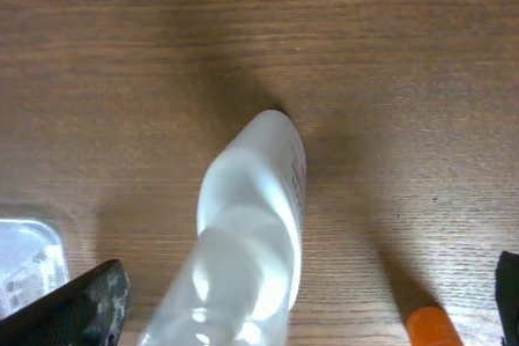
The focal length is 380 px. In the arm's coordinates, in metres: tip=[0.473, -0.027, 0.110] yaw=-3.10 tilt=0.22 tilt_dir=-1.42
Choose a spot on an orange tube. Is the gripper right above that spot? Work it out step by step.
Orange tube: at (434, 336)
Spot straight below the gripper: (301, 168)
Gap right in the picture ≈ 0.075 m
Gap up in the picture ≈ -0.094 m
Picture right, in the arm's axes = (cos(yaw), sin(yaw)) = (cos(-3.10), sin(-3.10)) = (-0.999, -0.042)
Picture up, in the arm's axes = (-sin(yaw), cos(yaw)) = (0.042, -0.999)
Move = gap right × picture right + gap up × picture up = 0.075 × (-0.999, -0.042) + (-0.094) × (0.042, -0.999) = (-0.079, 0.091) m
New position = tip + move = (0.473, -0.027) + (-0.079, 0.091) = (0.394, 0.064) m
Length of the move = √((-0.079)² + 0.091²) = 0.121 m
Lined up (within 0.02 m)? 0.121 ≥ 0.02, so no
